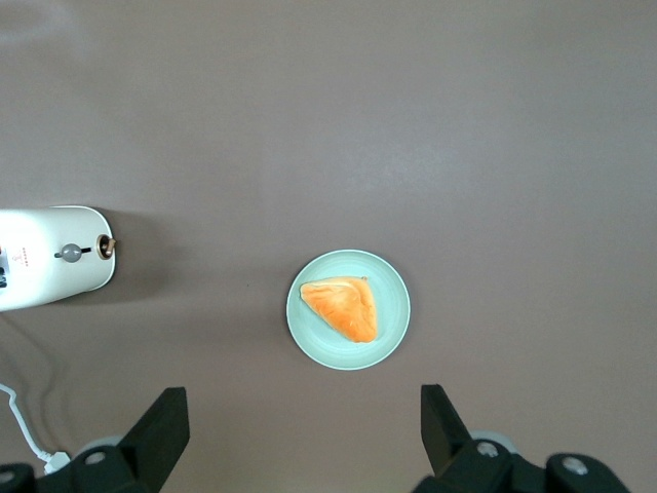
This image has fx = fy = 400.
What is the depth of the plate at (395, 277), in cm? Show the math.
Real size ≈ 20.1 cm
Edge pixels: (286, 310), (410, 310)
Apparent size = 410 − 286 = 124 px
Distance = focal length × real size / apparent size = 400 × 20.1 / 124 = 64.8 cm
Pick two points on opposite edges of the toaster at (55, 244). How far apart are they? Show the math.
Real size ≈ 13.2 cm
Edge pixels: (53, 206), (59, 299)
Apparent size = √((59 − 53)² + (299 − 206)²) = 93 px
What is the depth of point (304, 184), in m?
0.64
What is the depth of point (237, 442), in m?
0.68
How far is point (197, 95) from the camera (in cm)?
62.4
